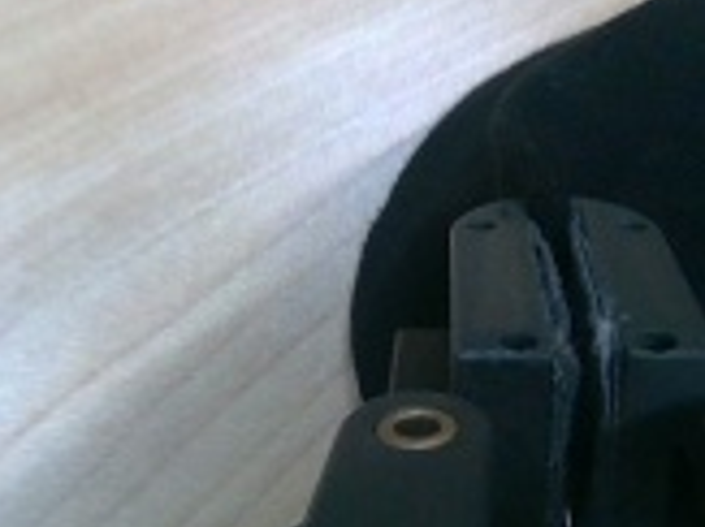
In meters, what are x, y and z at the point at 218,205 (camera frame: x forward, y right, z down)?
(0.154, -0.021, -0.009)

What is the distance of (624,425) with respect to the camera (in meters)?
0.08

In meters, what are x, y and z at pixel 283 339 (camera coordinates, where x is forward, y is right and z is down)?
(0.146, -0.010, 0.012)

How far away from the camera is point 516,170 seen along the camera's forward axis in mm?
149

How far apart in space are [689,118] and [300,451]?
9.0 cm

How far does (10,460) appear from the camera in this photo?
0.13 m

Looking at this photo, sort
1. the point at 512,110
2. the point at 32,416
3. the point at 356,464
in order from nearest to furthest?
the point at 356,464, the point at 32,416, the point at 512,110

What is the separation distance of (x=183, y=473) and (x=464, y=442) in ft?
0.24

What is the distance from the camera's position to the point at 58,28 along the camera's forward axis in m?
0.16

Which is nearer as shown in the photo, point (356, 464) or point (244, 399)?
point (356, 464)

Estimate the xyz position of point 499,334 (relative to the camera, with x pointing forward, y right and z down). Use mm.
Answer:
(83, 13, 6)

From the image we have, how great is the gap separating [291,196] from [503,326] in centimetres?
7.8

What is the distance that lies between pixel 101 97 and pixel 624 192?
8.9 cm

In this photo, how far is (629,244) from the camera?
0.10 m

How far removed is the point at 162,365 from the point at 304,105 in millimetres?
51

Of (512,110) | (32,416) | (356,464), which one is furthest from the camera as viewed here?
(512,110)

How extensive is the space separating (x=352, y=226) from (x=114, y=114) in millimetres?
43

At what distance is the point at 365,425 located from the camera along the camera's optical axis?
0.247 ft

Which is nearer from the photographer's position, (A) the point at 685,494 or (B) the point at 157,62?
(A) the point at 685,494

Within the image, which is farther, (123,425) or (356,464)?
(123,425)

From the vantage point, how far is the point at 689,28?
6.72 inches

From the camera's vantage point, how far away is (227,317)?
147 mm

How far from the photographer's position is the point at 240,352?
0.14 metres
